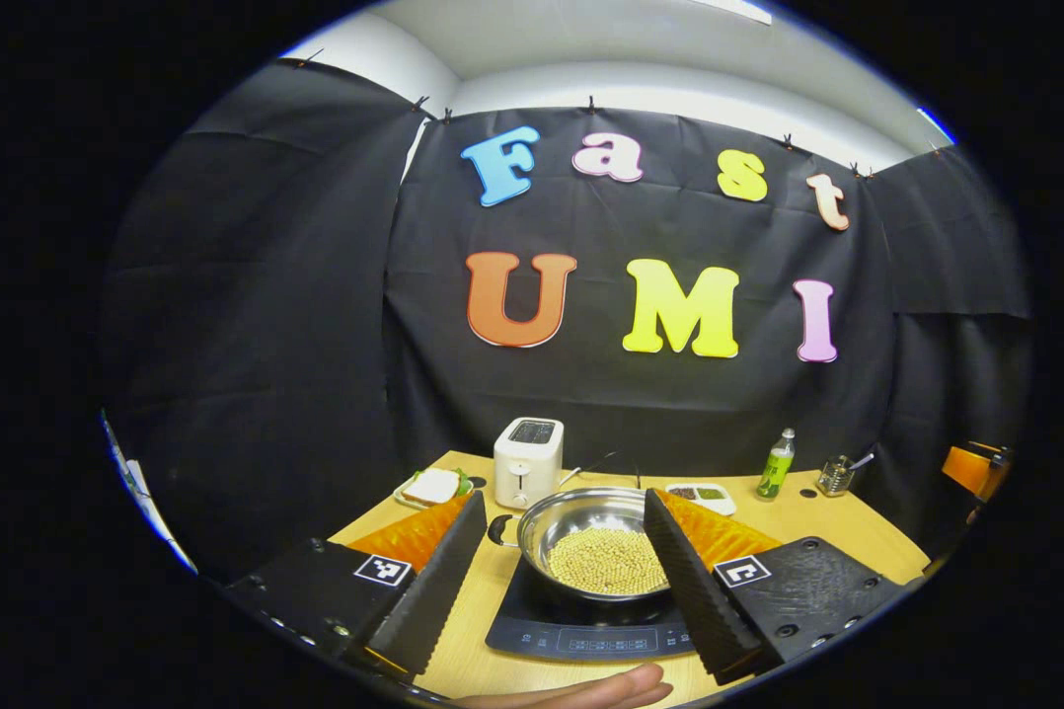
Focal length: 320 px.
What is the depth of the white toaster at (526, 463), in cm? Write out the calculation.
True size: about 13.0 cm
Opposite edges: (494, 463), (562, 463)
Apparent size = 562 - 494 = 68 px
Distance = focal length * true size / apparent size = 320 * 13.0 / 68 = 61.2 cm
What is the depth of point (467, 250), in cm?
85.3
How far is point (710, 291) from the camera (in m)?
0.824
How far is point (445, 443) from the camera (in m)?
0.921
